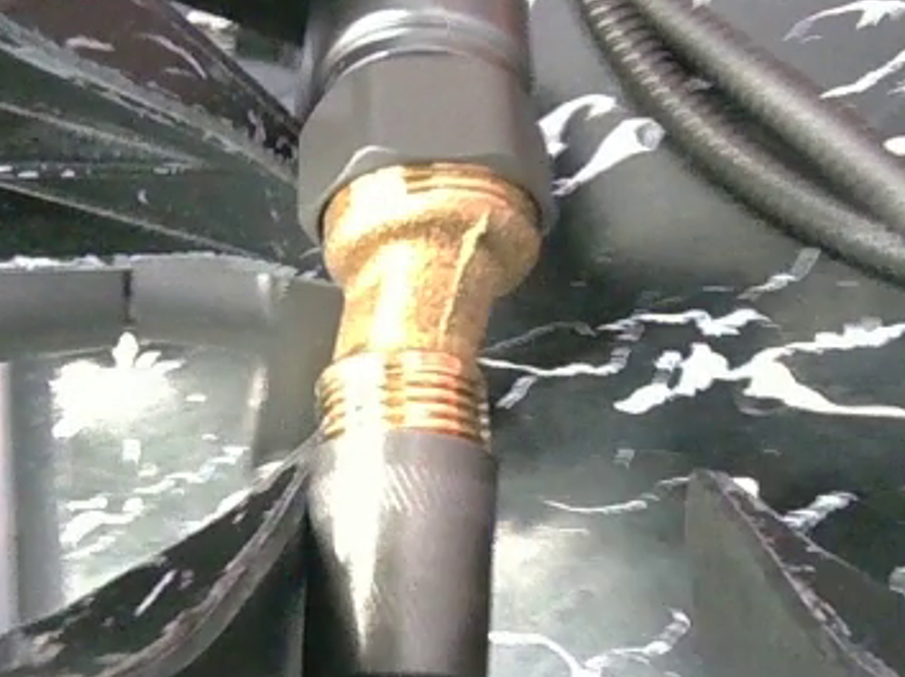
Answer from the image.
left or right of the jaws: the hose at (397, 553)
left
